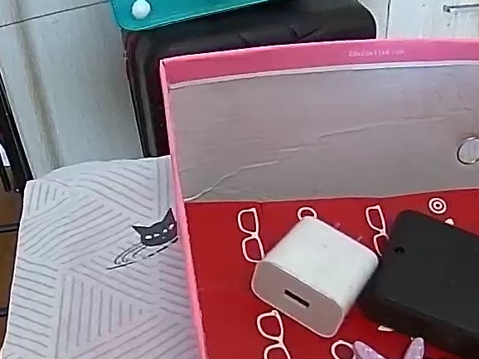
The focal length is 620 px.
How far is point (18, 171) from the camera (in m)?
1.113
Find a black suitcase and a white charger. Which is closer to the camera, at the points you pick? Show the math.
Black suitcase: at (255, 22), depth ≈ 80.4 cm
White charger: at (313, 275), depth ≈ 25.9 cm
Depths: 25.9 < 80.4
Answer: white charger
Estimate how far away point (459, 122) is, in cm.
31.4
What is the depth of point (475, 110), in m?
0.308
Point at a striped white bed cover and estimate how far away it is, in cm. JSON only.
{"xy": [89, 288], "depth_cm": 31.6}
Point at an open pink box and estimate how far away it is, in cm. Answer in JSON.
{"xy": [355, 51], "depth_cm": 27.9}
